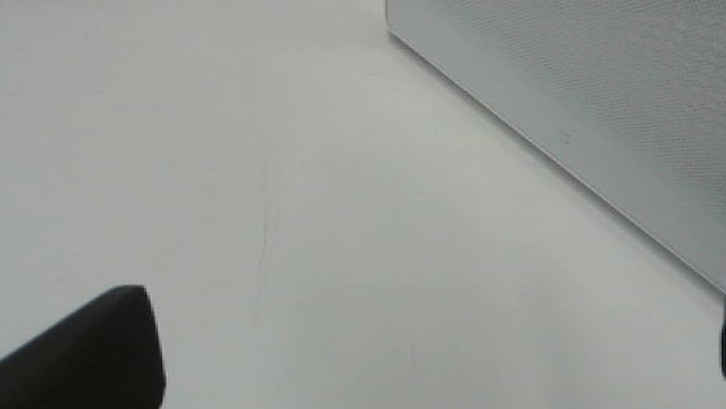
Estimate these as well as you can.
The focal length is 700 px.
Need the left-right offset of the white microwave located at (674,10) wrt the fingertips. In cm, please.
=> 10.9 centimeters to the right.
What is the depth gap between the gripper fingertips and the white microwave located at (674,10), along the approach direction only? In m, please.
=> 0.226 meters.
